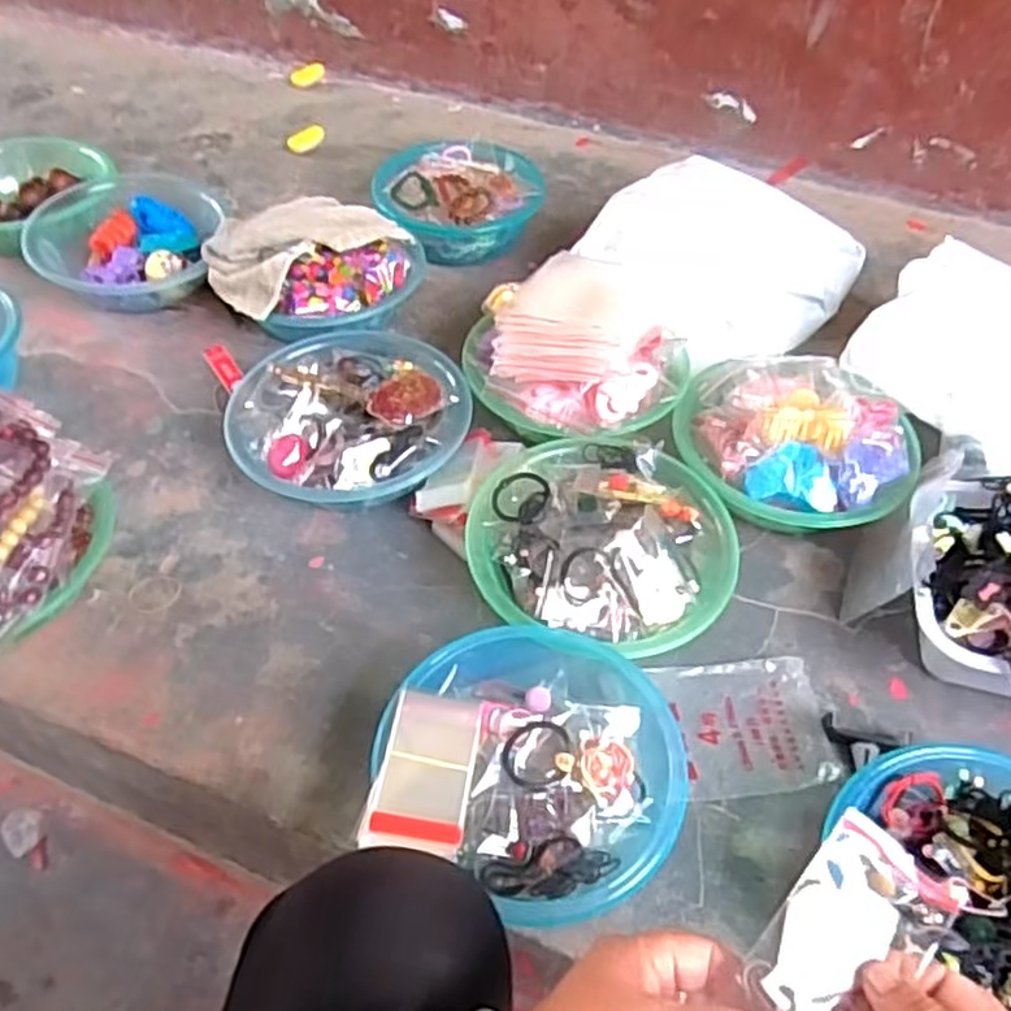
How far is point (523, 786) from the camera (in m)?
0.620
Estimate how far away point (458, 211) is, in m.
1.136
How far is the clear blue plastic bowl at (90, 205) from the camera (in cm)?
107.5
